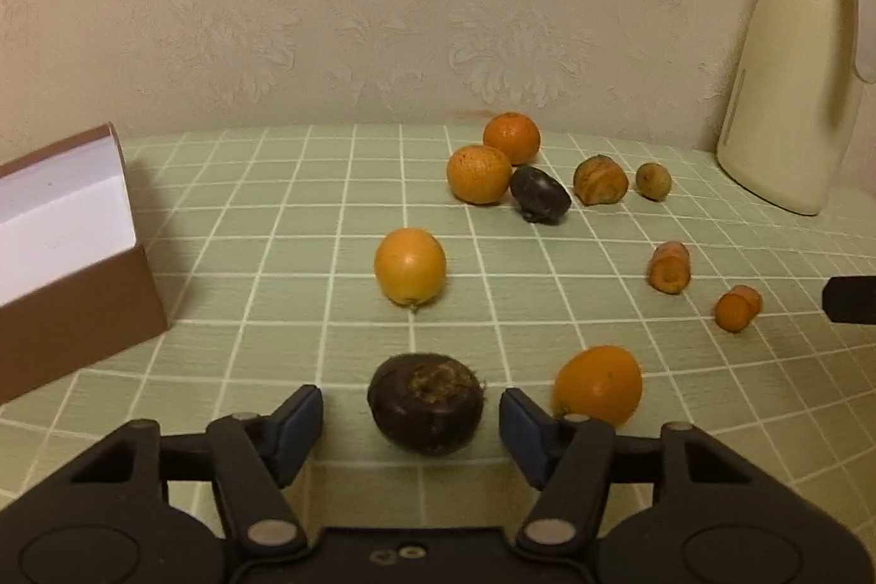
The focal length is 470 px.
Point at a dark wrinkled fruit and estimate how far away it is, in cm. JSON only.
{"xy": [426, 400], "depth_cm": 14.6}
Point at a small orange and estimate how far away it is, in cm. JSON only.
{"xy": [599, 383], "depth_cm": 15.2}
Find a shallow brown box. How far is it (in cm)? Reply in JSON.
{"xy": [84, 297], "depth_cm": 15.7}
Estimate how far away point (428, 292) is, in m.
0.206
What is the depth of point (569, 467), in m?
0.079
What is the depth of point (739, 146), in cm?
35.0
